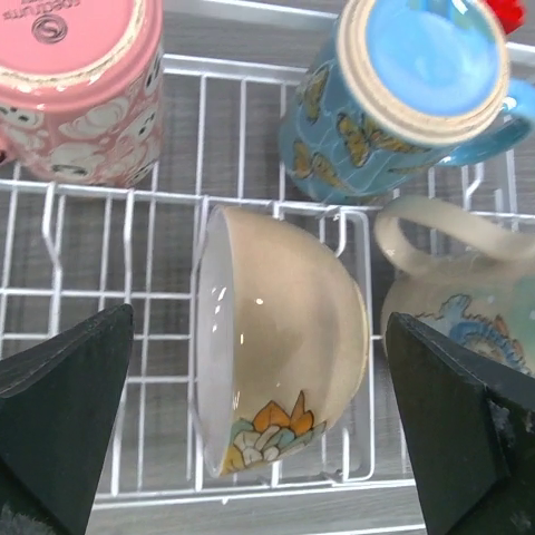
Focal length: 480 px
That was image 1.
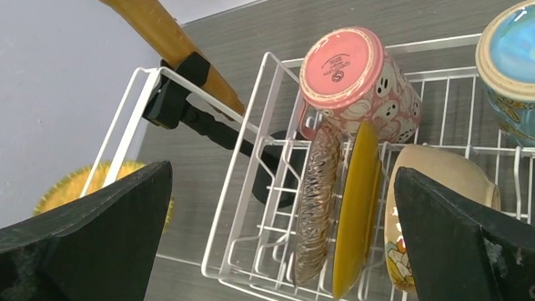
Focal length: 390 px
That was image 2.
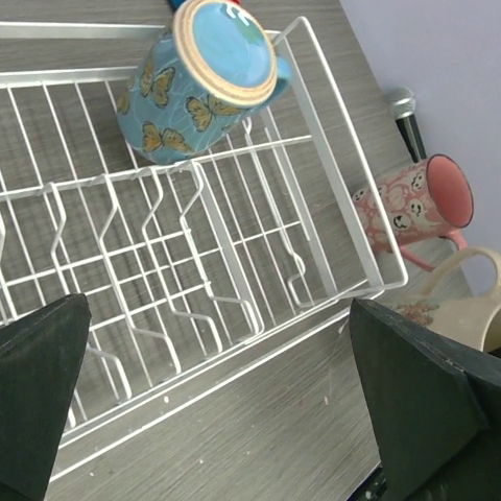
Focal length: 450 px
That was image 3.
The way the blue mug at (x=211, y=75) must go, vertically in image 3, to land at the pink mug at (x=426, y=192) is down.
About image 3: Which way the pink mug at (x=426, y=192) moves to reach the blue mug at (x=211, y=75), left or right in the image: left.
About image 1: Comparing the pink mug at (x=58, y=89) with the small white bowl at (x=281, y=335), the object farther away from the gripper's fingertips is the pink mug.
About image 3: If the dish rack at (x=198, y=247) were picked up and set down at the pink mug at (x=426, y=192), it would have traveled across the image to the right.
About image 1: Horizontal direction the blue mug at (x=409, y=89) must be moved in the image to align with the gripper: left.
